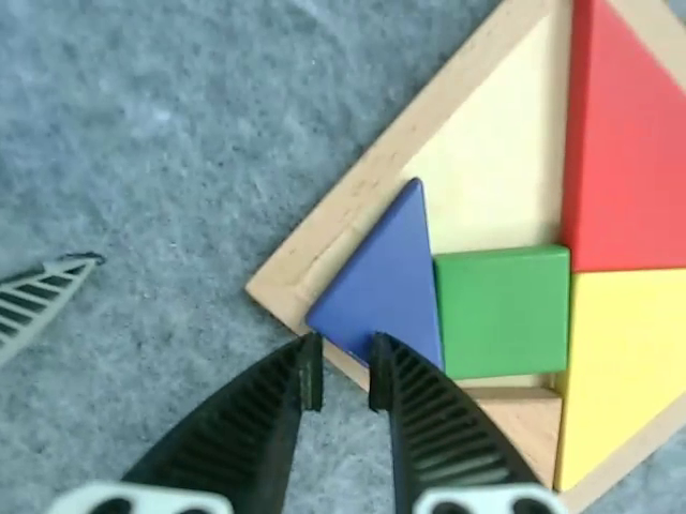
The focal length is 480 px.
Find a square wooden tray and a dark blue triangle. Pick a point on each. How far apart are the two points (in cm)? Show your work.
Square wooden tray: pixel (379, 182), depth ≈ 12.3 cm
Dark blue triangle: pixel (391, 290), depth ≈ 12.5 cm
Offset in the image plane ≈ 2.8 cm
Depth offset = 12.5 − 12.3 = 0.2 cm
Straight-line distance = √(offset in the image plane² + depth offset²) = √(2.8² + 0.2²) = 2.8 cm
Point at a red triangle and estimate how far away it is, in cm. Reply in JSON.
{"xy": [626, 140], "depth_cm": 12.0}
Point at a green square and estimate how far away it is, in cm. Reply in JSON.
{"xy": [502, 312], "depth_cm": 12.9}
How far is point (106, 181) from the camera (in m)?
0.128
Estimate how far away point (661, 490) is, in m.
0.157
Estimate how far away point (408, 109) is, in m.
0.121
